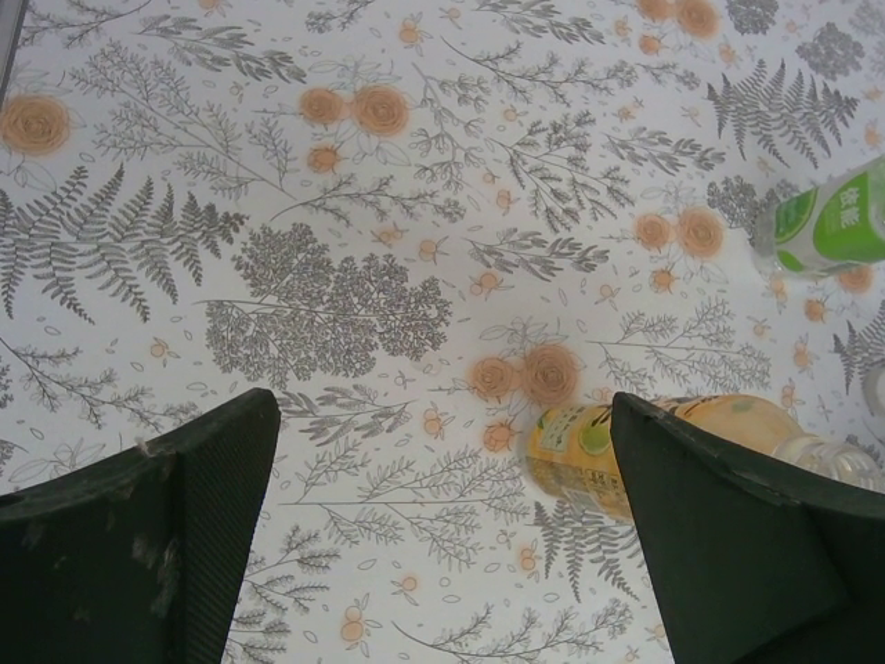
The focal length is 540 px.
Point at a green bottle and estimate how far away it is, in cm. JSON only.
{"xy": [830, 222], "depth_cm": 36.2}
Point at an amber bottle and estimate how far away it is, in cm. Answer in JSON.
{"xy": [581, 450], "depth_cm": 27.9}
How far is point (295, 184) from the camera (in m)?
0.360
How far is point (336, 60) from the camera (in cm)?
38.1
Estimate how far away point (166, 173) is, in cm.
34.4
